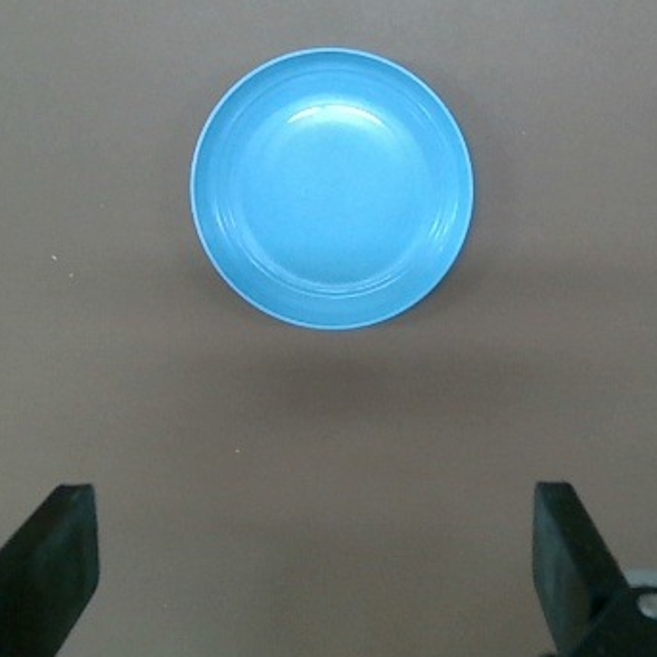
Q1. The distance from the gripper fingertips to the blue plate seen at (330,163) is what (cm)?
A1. 39

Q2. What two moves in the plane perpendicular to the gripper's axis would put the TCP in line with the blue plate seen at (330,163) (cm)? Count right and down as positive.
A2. [-1, -7]

